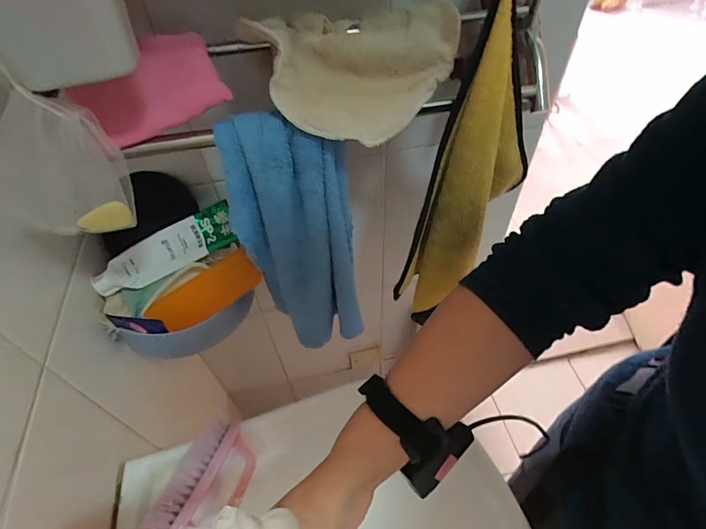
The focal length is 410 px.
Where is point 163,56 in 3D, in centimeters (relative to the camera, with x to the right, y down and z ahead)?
(-16.0, -17.6, 34.2)

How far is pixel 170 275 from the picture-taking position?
0.512 m

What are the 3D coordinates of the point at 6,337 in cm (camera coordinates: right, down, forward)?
(-30.0, 6.3, 35.0)

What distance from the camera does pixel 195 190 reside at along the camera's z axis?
567 millimetres

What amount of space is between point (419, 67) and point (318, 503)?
0.397m

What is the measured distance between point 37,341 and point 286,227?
258mm

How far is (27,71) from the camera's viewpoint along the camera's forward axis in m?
0.261

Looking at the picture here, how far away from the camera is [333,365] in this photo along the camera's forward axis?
42.11 inches

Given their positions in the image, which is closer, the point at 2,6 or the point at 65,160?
the point at 2,6

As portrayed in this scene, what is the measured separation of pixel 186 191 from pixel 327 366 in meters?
0.670

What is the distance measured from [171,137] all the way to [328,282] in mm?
248

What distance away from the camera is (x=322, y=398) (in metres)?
0.519

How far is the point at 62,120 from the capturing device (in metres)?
0.287

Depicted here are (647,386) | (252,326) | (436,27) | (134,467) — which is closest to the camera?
(647,386)

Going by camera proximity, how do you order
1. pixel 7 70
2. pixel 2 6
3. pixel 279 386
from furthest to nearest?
pixel 279 386
pixel 7 70
pixel 2 6

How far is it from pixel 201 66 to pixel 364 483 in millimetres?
368

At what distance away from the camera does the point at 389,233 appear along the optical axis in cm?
75.3

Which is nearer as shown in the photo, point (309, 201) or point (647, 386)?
point (647, 386)

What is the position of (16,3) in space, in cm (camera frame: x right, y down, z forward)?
(-19.3, -15.0, 23.2)

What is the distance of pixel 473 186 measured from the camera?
0.447m

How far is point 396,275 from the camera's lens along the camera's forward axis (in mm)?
820

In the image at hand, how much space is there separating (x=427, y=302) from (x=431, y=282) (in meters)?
0.042

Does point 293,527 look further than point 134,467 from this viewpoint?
No
